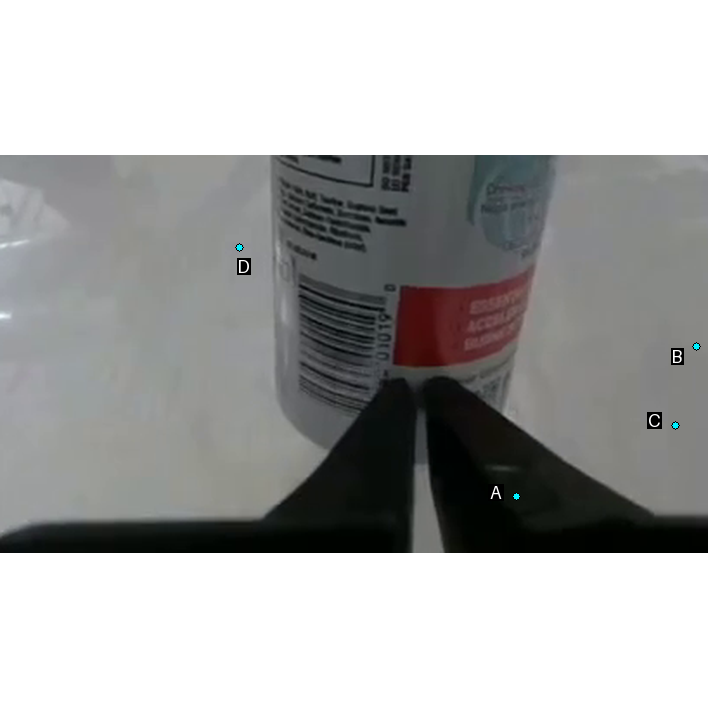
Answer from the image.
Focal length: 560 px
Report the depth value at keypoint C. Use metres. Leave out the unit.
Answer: 0.186
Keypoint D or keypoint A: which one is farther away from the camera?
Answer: keypoint D
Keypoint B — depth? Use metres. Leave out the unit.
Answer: 0.205
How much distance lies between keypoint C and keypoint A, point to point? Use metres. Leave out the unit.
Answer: 0.149
